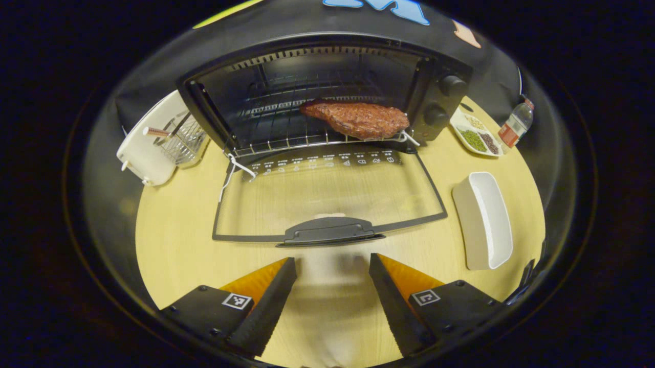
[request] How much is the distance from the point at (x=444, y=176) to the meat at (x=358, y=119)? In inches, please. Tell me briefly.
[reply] A string stretched from the point at (x=444, y=176) to the meat at (x=358, y=119) would measure 7 in.
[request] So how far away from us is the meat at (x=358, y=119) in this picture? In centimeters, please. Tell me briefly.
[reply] In this image, the depth of the meat at (x=358, y=119) is roughly 17 cm.
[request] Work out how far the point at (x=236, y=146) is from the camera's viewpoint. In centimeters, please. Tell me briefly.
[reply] The point at (x=236, y=146) lies at roughly 22 cm from the camera.
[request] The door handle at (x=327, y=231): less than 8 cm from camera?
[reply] No.
